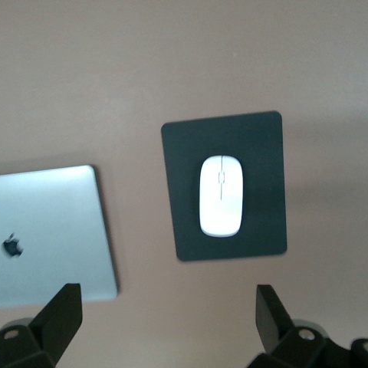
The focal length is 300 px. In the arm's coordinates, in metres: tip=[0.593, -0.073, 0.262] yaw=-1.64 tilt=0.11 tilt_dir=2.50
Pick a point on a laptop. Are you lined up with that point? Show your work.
Laptop: at (16, 230)
Where the gripper would land: (191, 195)
Error right in the image ≈ -0.267 m
Error up in the image ≈ -0.050 m
Image right, in the arm's axes = (cos(yaw), sin(yaw)) = (cos(-1.64), sin(-1.64)) = (-0.069, -0.998)
Image up, in the arm's axes = (-sin(yaw), cos(yaw)) = (0.998, -0.069)
Move = error right * image right + error up * image up = -0.267 * (-0.069, -0.998) + (-0.050) * (0.998, -0.069) = (-0.031, 0.270) m
New position = tip + move = (0.593, -0.073) + (-0.031, 0.270) = (0.562, 0.197) m
Distance to move = sqrt((-0.031)^2 + 0.270^2) = 0.272 m
Lined up (within 0.02 m)? 0.272 >= 0.02, so no
